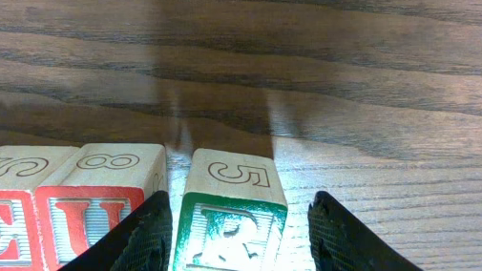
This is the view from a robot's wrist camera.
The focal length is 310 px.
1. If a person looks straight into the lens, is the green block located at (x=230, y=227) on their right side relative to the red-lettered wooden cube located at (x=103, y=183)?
No.
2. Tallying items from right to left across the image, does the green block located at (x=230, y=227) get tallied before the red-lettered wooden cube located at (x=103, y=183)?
Yes.
